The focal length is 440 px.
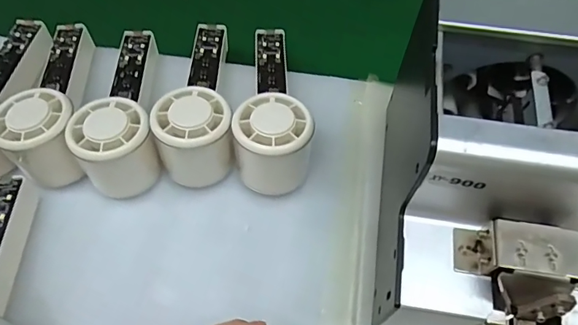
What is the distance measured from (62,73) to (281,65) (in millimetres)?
183

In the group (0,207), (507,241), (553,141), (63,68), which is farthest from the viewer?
(63,68)

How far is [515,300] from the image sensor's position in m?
0.23

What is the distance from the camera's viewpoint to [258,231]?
0.34m

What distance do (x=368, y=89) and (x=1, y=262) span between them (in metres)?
0.31

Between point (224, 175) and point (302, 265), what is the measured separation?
3.69 inches

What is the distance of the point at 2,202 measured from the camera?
1.044ft

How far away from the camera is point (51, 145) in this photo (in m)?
0.32

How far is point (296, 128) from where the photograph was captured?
31.0 cm

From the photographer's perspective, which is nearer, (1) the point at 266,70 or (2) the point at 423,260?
(2) the point at 423,260

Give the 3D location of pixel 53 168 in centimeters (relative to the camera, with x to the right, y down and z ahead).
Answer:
(-17.9, 0.5, 33.9)

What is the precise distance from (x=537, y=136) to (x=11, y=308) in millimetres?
340

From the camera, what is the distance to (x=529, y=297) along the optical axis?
22.8 cm

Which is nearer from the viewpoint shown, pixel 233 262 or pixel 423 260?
pixel 423 260

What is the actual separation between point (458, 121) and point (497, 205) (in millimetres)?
74

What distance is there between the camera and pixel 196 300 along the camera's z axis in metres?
0.32

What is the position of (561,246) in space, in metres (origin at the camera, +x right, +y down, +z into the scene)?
(0.136, 0.042, 0.223)

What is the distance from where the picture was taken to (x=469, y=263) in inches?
9.47

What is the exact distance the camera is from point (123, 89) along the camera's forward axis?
0.36 m

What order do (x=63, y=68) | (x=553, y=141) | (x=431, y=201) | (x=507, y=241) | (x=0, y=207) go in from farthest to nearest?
(x=63, y=68), (x=0, y=207), (x=431, y=201), (x=507, y=241), (x=553, y=141)

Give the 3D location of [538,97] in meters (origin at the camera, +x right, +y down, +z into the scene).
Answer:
(0.131, -0.034, 0.233)

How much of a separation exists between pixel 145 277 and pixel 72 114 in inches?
5.15

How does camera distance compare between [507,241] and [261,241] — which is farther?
[261,241]
